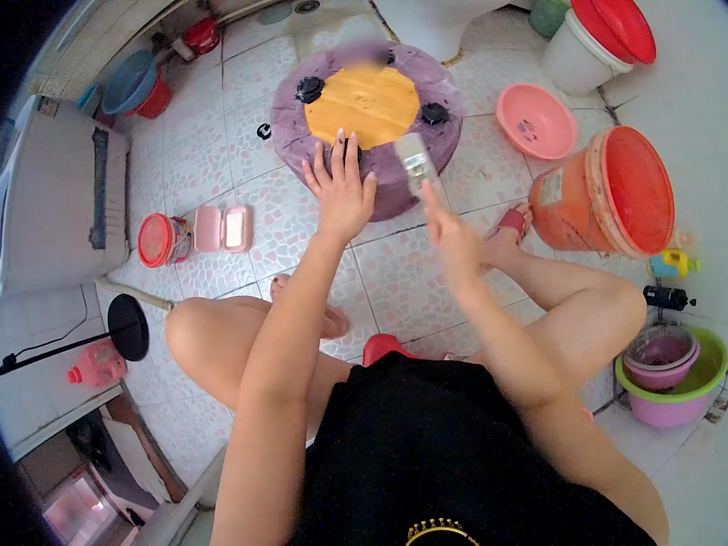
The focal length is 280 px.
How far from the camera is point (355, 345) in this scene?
0.764m

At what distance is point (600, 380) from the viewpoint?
2.293 ft

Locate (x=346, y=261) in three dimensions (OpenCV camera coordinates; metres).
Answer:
(-0.047, -0.030, 0.764)

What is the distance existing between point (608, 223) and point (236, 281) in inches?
37.08

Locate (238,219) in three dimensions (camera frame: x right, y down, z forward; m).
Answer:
(-0.359, -0.151, 0.729)

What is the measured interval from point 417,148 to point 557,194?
1.455 ft

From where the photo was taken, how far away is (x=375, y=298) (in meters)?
0.761

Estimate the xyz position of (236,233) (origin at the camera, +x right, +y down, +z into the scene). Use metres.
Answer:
(-0.366, -0.113, 0.735)

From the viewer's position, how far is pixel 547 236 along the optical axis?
68.7 centimetres

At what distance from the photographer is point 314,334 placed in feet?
1.074

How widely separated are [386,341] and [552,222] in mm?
557

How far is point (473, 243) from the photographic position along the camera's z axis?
35.9cm

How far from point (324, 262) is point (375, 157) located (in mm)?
188

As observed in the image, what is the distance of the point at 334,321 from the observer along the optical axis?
715 millimetres

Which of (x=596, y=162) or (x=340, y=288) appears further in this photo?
(x=340, y=288)

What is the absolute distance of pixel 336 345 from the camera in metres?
0.763

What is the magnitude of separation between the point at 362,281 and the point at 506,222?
1.409ft

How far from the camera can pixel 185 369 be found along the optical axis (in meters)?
0.287

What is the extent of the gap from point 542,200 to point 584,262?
0.282m
